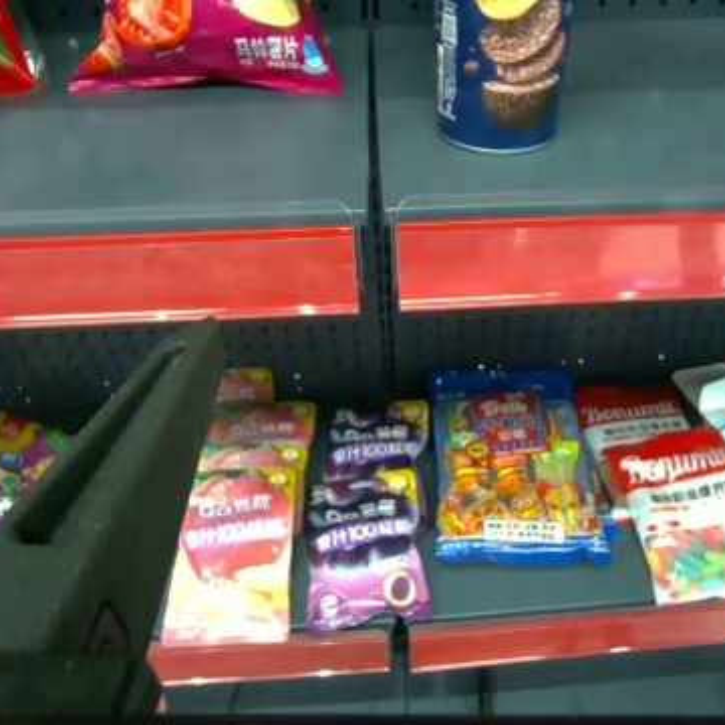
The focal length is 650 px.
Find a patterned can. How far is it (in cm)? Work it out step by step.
Location: (502, 37)
Edge pixels: (440, 76), (560, 76)
Span in the image = 560 - 440 = 120 px
Actual span ≈ 6.3 cm
Distance from the camera = focal length * actual span / span in the image = 650 * 6.3 / 120 = 34.1 cm
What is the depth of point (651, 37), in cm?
49.9
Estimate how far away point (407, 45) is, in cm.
47.8
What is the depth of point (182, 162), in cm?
34.2
